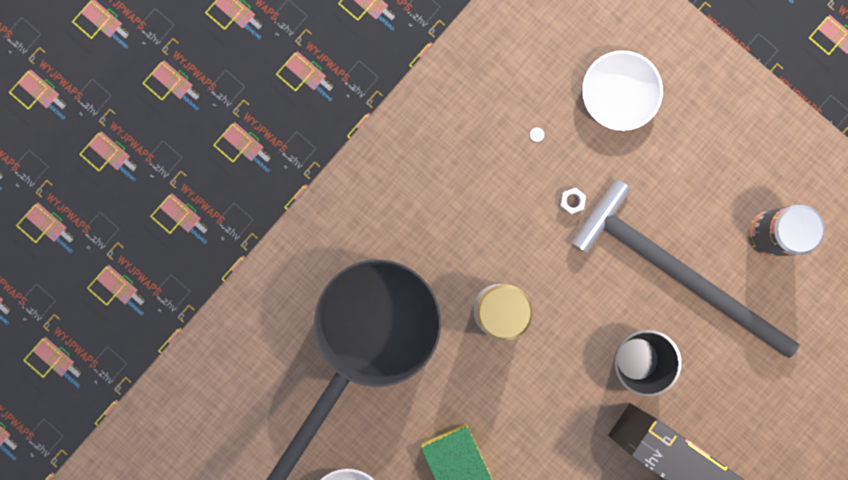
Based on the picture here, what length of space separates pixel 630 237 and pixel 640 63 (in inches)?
9.73

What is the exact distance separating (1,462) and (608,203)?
1.43m

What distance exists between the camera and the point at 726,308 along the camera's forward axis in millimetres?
1481

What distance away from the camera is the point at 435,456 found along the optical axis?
57.62 inches

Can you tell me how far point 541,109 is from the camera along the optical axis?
151.5 cm

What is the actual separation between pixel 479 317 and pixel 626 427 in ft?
0.83

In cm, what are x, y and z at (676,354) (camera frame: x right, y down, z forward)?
(34.1, 15.5, 142.8)

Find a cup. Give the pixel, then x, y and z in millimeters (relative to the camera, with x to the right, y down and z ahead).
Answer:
[648,363], at (318, 175, 1497)

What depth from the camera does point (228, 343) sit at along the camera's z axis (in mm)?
1502

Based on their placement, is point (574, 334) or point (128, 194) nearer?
point (574, 334)

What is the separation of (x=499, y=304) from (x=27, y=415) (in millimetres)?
1247

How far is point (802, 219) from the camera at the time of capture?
138.7 cm

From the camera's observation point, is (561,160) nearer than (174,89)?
Yes

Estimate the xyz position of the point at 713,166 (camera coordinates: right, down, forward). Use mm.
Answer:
(414, -105, 1512)

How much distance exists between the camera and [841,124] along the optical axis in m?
2.21

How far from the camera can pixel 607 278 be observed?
4.940 ft

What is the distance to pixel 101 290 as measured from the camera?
219.9cm

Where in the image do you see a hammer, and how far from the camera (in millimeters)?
(674, 267), 1481 millimeters

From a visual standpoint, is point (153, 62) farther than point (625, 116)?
Yes
